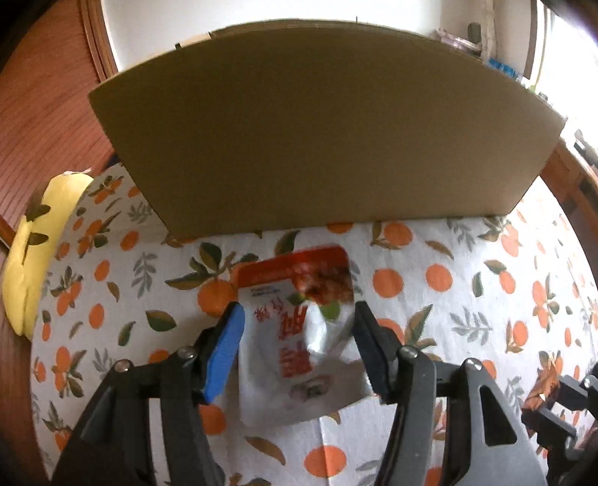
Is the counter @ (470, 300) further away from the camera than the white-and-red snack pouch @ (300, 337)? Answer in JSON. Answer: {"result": true}
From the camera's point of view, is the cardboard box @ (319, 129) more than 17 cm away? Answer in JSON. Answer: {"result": false}
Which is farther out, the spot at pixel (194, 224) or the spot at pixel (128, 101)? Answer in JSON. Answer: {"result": "spot at pixel (194, 224)"}
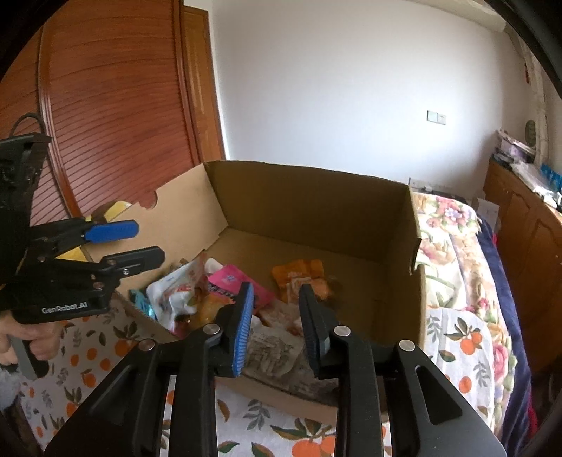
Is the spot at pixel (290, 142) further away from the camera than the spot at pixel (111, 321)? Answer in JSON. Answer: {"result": true}
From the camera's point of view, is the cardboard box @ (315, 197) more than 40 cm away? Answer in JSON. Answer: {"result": false}
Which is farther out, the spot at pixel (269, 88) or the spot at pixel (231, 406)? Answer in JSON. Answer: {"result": "spot at pixel (269, 88)"}
